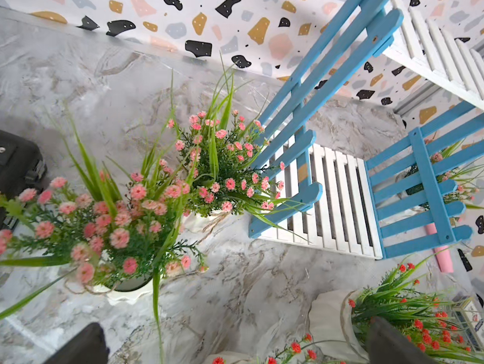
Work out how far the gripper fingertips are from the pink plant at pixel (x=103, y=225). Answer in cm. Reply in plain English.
The pink plant at pixel (x=103, y=225) is 12.7 cm away.
